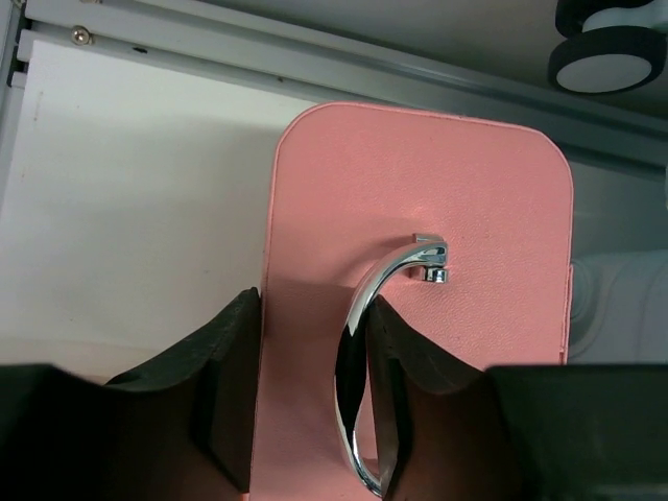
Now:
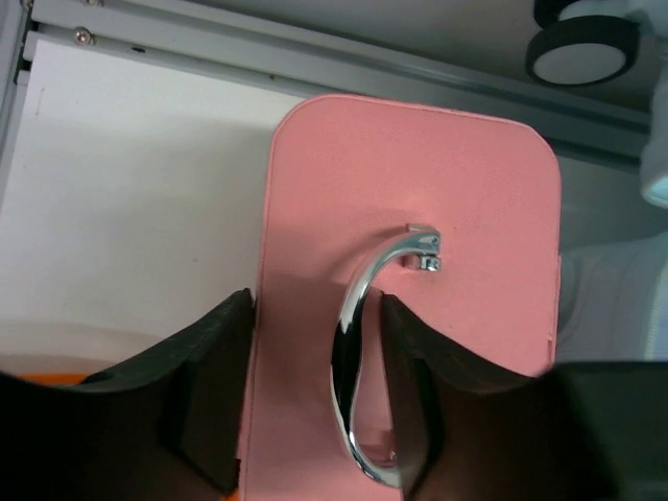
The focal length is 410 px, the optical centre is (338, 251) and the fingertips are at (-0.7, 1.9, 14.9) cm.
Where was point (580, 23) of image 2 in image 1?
[606, 34]
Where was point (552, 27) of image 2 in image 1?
[577, 38]
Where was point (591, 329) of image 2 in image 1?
[612, 341]
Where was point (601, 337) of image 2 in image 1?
[624, 349]
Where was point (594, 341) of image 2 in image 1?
[614, 353]
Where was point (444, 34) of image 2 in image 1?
[454, 36]
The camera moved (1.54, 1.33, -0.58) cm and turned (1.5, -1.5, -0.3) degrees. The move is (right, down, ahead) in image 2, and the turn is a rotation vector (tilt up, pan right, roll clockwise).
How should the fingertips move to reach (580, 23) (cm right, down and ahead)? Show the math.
Same point in image 1: (606, 34)
Lens distortion: small
With the camera's turn undone = (606, 34) rotated by (-1.5, 1.5, 0.3) degrees = (619, 45)
Shift in x = 619 − 580 = 39 px
Pixels from centre = 619 − 338 = 281 px
Depth = (focal length × move right − pixels from centre × move ahead) / shift = (410 × 1.54 − 281 × (-0.58)) / 39 = (631.4 − (-162.98)) / 39 = 794.38 / 39 = 20.4 cm
Right of the camera ≈ 12.2 cm
Down from the camera ≈ -11.5 cm
From the fingertips = (right, down, depth) − fingertips = (12.2, -11.5, 20.4) − (-0.7, 1.9, 14.9) = (12.9, -13.4, 5.5) cm
Between the fingers? no
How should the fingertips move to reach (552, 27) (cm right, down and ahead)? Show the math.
Same point in image 1: (577, 38)
Lens distortion: small
With the camera's turn undone = (577, 38) rotated by (-1.5, 1.5, 0.3) degrees = (589, 50)
Shift in x = 589 − 552 = 37 px
Pixels from centre = 589 − 338 = 251 px
Depth = (focal length × move right − pixels from centre × move ahead) / shift = (410 × 1.54 − 251 × (-0.58)) / 37 = (631.4 − (-145.58)) / 37 = 776.98 / 37 = 21.0 cm
Right of the camera ≈ 11.1 cm
Down from the camera ≈ -11.6 cm
From the fingertips = (right, down, depth) − fingertips = (11.1, -11.6, 21.0) − (-0.7, 1.9, 14.9) = (11.8, -13.5, 6.1) cm
Between the fingers? no
